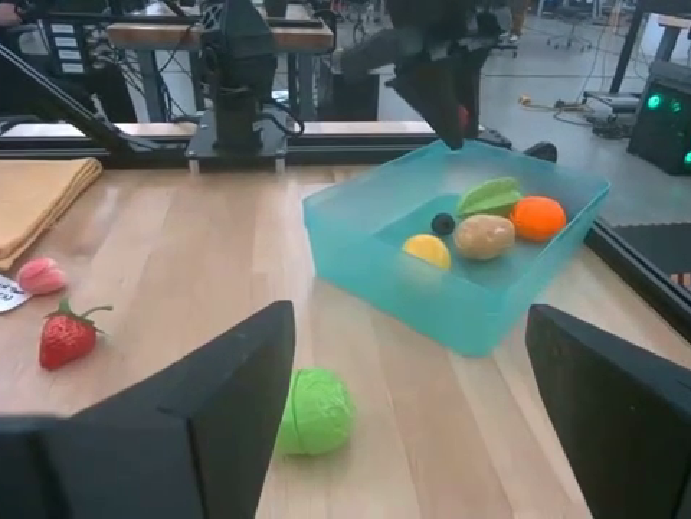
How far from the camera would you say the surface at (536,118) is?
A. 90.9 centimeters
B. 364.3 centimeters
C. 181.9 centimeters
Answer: B
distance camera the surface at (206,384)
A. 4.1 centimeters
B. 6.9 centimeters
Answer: B
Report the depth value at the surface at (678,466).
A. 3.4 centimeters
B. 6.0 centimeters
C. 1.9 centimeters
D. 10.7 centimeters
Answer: B
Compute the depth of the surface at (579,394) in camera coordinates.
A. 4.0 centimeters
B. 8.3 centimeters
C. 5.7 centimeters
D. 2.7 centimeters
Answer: B
